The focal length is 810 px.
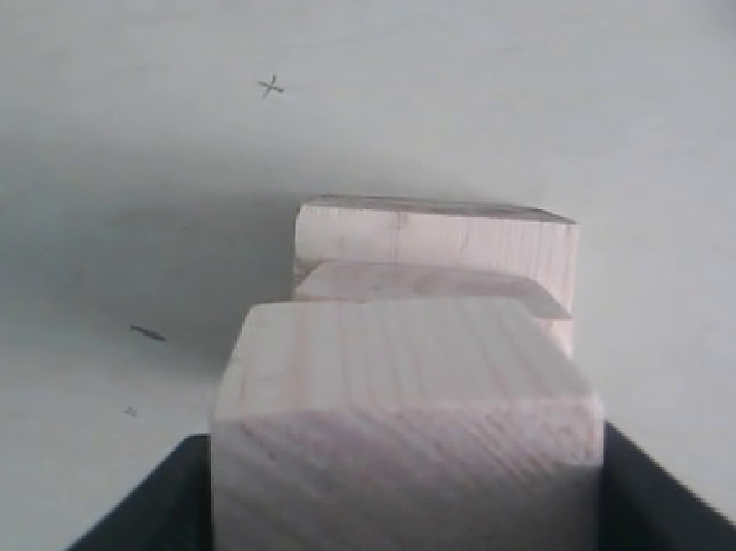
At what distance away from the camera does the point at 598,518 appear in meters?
0.102

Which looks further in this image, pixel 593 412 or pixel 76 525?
pixel 76 525

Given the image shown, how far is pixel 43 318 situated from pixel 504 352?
9.84 inches

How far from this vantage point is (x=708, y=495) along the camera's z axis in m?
0.311

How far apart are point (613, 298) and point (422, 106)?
0.332 feet

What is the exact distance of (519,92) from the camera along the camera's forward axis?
295 mm

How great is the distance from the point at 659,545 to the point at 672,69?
0.244 m

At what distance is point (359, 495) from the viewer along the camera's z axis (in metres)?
0.099

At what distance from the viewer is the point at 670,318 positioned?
0.302 meters

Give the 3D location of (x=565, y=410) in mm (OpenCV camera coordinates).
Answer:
(24, 17, 100)

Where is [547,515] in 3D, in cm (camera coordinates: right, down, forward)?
(2.2, 3.0, 10.1)

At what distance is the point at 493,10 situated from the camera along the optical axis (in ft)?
0.958

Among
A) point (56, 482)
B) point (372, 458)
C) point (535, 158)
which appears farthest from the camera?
point (56, 482)

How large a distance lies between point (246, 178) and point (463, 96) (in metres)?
0.087

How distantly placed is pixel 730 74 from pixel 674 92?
0.020 metres

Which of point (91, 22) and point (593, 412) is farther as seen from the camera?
point (91, 22)

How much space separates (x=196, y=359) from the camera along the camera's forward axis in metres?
0.317

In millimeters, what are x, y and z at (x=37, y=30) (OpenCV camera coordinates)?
(-123, -91, 305)

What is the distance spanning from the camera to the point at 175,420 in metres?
0.321

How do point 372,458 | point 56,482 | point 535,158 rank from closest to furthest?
1. point 372,458
2. point 535,158
3. point 56,482

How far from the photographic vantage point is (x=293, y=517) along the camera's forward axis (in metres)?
0.096

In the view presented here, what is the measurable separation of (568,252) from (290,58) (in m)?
0.135

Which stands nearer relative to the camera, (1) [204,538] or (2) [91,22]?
(1) [204,538]
